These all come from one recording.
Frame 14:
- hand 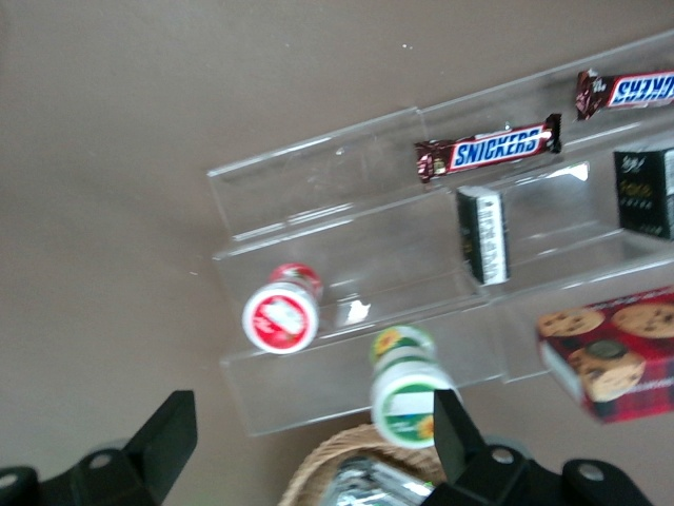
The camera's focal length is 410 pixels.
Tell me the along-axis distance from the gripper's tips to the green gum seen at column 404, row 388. 9.3 cm
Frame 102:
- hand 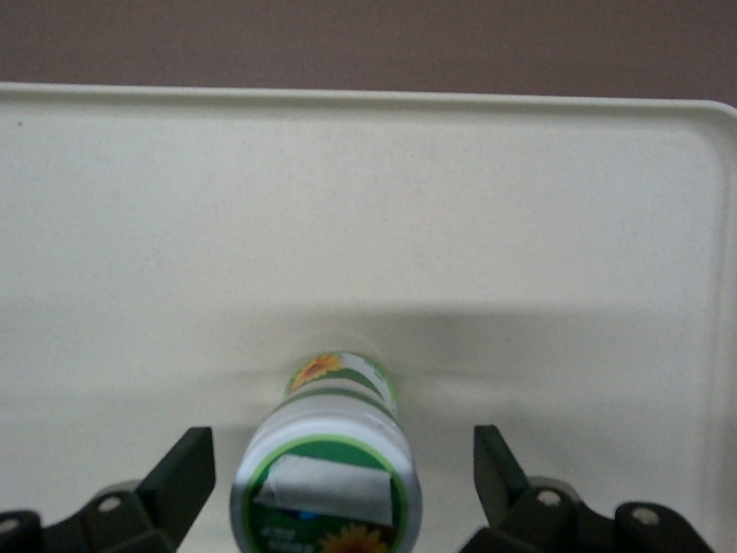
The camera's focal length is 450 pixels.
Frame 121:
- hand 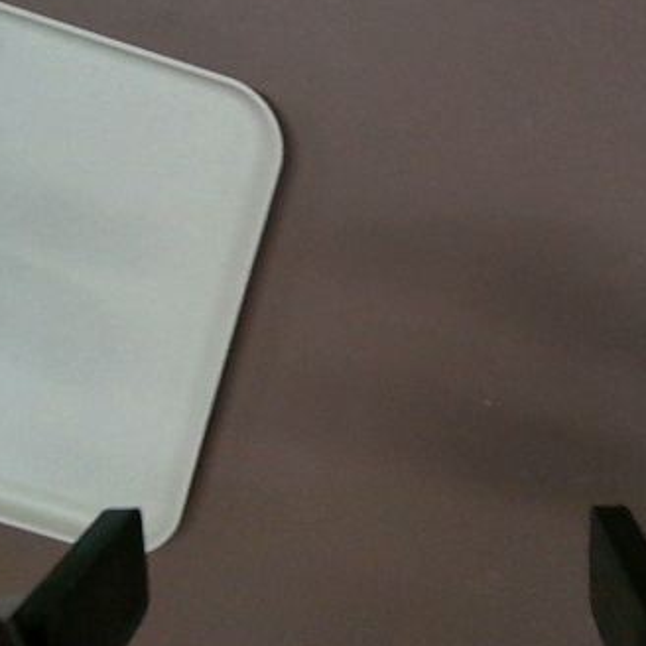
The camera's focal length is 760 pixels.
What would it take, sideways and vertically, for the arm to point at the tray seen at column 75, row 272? left: 16.8 cm and up: 1.3 cm
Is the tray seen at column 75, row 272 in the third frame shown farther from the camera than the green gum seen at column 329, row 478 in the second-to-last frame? yes
